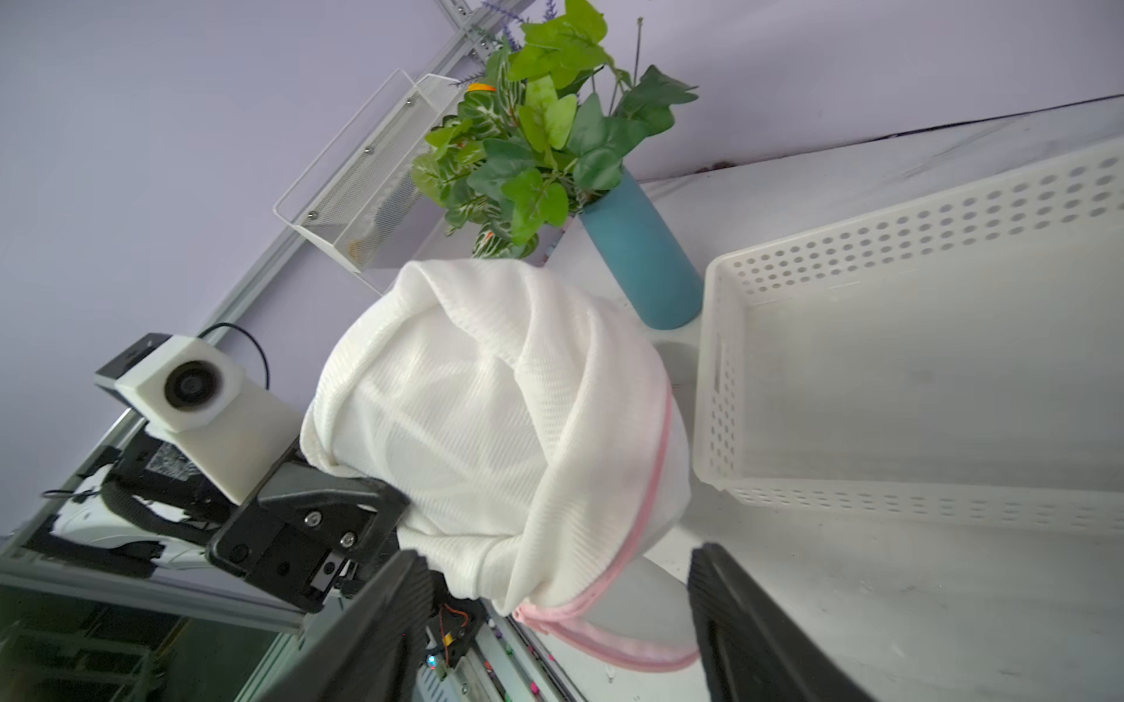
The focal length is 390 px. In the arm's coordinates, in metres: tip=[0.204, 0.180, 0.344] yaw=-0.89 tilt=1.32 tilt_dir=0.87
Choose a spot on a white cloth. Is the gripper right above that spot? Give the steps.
White cloth: pixel (493, 391)
Going straight down, the gripper lands: below the image
Gap right in the image: about -0.025 m
Gap up in the image: about 0.059 m
Image right, in the arm's axes = (cos(yaw), sin(yaw)) = (cos(-0.89), sin(-0.89)) = (0.629, -0.777)
Image up, in the arm's axes = (-sin(yaw), cos(yaw)) = (0.777, 0.629)
Move = gap right * image right + gap up * image up = -0.025 * (0.629, -0.777) + 0.059 * (0.777, 0.629) = (0.030, 0.057) m
Target = tip + move = (0.204, 0.180) + (0.030, 0.057) = (0.234, 0.237) m
Distance to move = sqrt(0.030^2 + 0.057^2) = 0.064 m
Lined up (within 0.02 m)? 0.064 >= 0.02, so no
